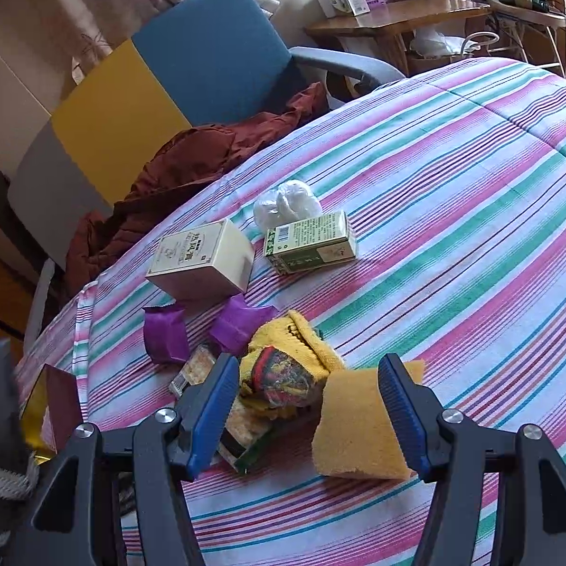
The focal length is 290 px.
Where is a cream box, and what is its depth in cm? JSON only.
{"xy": [200, 257], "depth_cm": 23.7}
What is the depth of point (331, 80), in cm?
100.9
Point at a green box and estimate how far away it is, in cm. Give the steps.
Pixel: (310, 243)
Edges: (303, 220), (314, 269)
Span in pixels = √((314 − 303)² + (269 − 220)²) = 50 px
Real span ≈ 4.2 cm
Depth = focal length × real span / span in pixels = 290 × 4.2 / 50 = 24.4 cm
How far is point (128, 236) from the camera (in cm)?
47.2
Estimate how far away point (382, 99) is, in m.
0.351
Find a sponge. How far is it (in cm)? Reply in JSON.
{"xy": [357, 429], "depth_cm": 13.4}
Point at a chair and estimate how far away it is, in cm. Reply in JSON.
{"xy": [200, 58], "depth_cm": 61.7}
